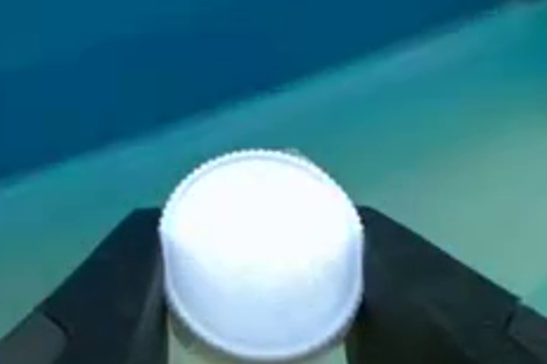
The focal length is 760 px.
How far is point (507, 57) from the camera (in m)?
0.20
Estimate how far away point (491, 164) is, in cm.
21.0
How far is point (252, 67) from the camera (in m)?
0.18
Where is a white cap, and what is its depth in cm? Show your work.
Pixel: (259, 228)
Edges: (260, 152), (260, 360)
Span in pixels = 360 - 152 = 208 px
True span: about 2.6 cm
Distance from the camera = focal length * true span / span in pixels = 760 * 2.6 / 208 = 9.5 cm
